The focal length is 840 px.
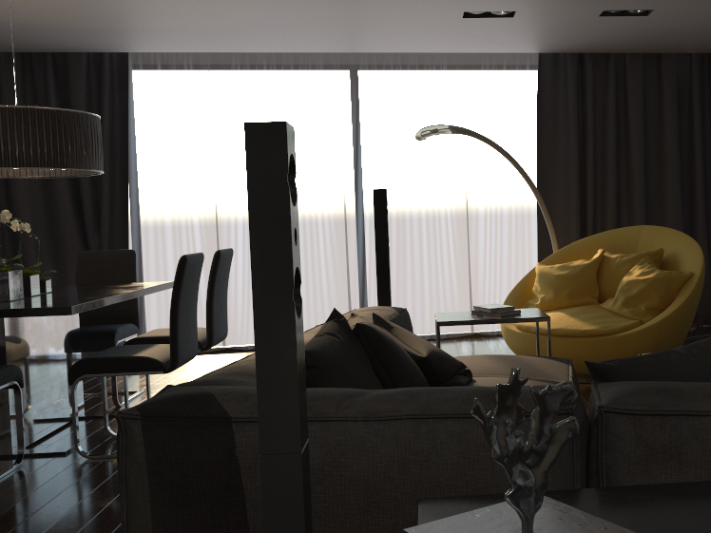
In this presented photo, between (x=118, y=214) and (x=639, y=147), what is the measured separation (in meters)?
4.50

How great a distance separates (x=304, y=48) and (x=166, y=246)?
6.80 feet

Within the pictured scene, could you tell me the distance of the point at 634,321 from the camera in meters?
5.07

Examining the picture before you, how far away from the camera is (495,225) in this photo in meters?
7.56

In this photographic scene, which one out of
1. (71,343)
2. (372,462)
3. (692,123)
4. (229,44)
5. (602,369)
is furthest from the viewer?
(692,123)

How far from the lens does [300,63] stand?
7.45 metres

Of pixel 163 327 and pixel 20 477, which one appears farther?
pixel 163 327

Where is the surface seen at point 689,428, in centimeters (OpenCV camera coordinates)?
(70, 34, 169)

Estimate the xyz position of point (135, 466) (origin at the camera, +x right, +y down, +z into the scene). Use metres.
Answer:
(-0.48, 0.45, 1.98)

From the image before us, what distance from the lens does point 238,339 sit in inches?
298

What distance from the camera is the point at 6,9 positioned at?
18.6 ft

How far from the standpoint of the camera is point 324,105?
7450 mm

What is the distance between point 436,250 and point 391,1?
2.73 m

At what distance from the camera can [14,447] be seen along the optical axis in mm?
4461

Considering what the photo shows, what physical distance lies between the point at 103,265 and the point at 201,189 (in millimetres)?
1732

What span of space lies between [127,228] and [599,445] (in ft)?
20.1

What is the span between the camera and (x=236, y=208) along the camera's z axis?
24.5ft

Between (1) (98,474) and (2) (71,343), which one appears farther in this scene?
(2) (71,343)

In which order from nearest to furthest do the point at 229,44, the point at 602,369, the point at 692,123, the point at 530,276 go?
the point at 602,369
the point at 530,276
the point at 229,44
the point at 692,123

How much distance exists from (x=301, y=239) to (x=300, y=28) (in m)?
2.04

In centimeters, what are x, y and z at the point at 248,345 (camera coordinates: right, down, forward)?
(-91, 69, 757)

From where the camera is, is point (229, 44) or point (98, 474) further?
point (229, 44)

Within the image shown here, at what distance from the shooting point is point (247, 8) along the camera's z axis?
5567 mm
